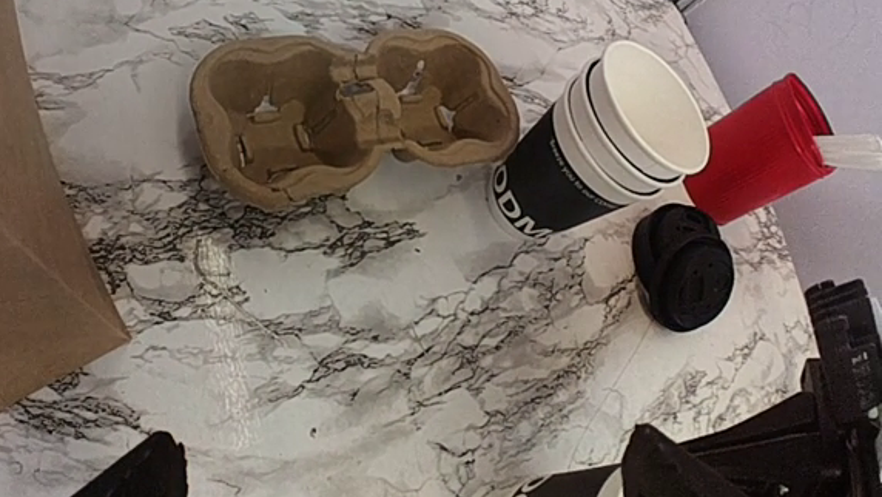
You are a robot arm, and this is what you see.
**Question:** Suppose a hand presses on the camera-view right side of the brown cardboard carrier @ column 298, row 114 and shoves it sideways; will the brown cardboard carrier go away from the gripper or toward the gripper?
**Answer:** Away from the gripper.

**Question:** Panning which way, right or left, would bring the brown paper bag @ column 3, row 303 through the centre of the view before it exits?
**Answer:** Left.

